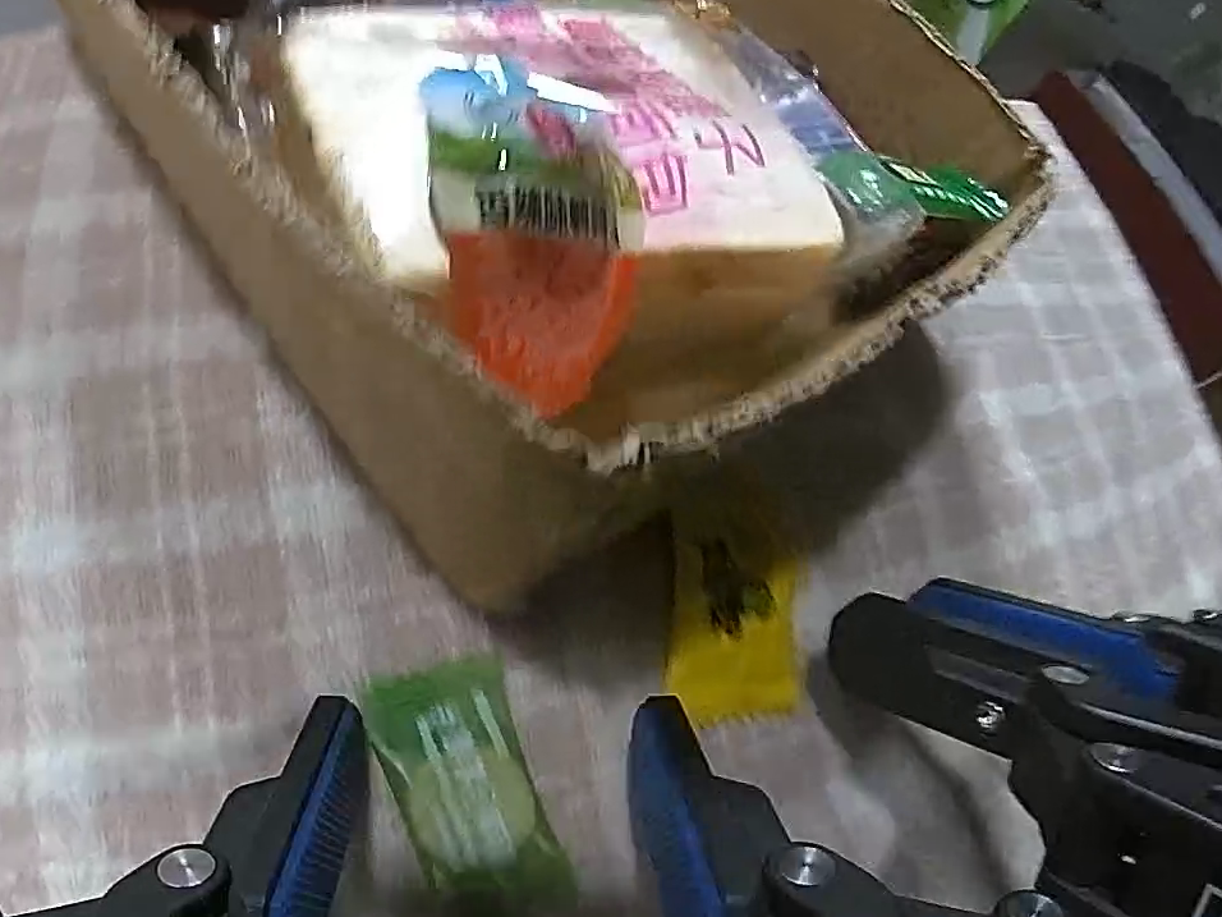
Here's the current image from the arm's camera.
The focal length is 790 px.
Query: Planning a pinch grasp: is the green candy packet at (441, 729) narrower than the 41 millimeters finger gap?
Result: yes
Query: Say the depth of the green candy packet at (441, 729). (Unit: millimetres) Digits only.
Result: 126
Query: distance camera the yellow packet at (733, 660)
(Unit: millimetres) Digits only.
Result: 143
